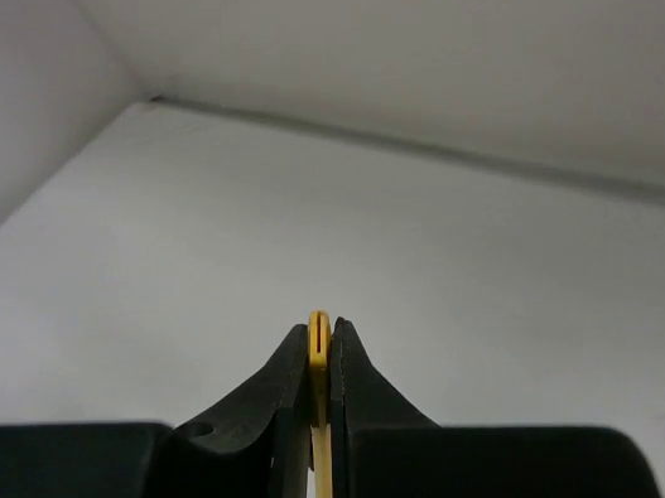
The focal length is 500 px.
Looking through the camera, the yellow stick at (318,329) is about 0.133 m away.
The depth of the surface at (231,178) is 0.617 m.
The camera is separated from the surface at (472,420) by 0.340 m.
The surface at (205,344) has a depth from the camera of 0.466 m.
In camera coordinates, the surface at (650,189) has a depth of 0.412 m.
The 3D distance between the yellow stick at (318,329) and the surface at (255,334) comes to 0.332 m.
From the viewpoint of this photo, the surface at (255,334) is 0.453 m away.
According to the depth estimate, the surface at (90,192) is 0.713 m from the camera.
